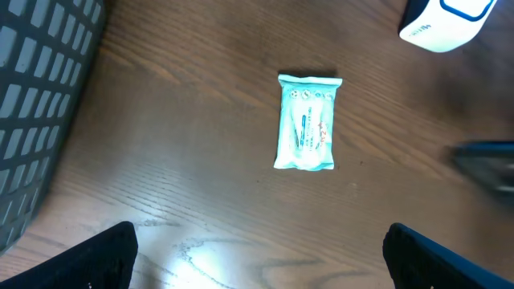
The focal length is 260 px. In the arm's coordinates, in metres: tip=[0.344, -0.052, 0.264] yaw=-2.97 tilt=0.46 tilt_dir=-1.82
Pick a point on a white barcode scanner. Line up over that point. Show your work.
White barcode scanner: at (443, 22)
Spot straight below the gripper: (218, 161)
Error right in the picture ≈ 0.297 m
Error up in the picture ≈ 0.193 m
Picture right, in the arm's axes = (cos(yaw), sin(yaw)) = (cos(-2.97), sin(-2.97)) = (-0.985, -0.171)
Picture up, in the arm's axes = (-sin(yaw), cos(yaw)) = (0.171, -0.985)
Move = error right × picture right + error up × picture up = 0.297 × (-0.985, -0.171) + 0.193 × (0.171, -0.985) = (-0.260, -0.241) m
Goal = tip + move = (0.344, -0.052) + (-0.260, -0.241) = (0.084, -0.293) m
Length of the move = √((-0.260)² + (-0.241)²) = 0.355 m
Lined up before moving (within 0.02 m)? 0.355 ≥ 0.02, so no
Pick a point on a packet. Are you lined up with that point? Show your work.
Packet: at (303, 152)
Spot straight below the gripper: (218, 161)
Error right in the picture ≈ 0.114 m
Error up in the picture ≈ 0.014 m
Picture right, in the arm's axes = (cos(yaw), sin(yaw)) = (cos(-2.97), sin(-2.97)) = (-0.985, -0.171)
Picture up, in the arm's axes = (-sin(yaw), cos(yaw)) = (0.171, -0.985)
Move = error right × picture right + error up × picture up = 0.114 × (-0.985, -0.171) + 0.014 × (0.171, -0.985) = (-0.110, -0.033) m
Goal = tip + move = (0.344, -0.052) + (-0.110, -0.033) = (0.234, -0.085) m
Length of the move = √((-0.110)² + (-0.033)²) = 0.115 m
Lined up (within 0.02 m)? 0.115 ≥ 0.02, so no
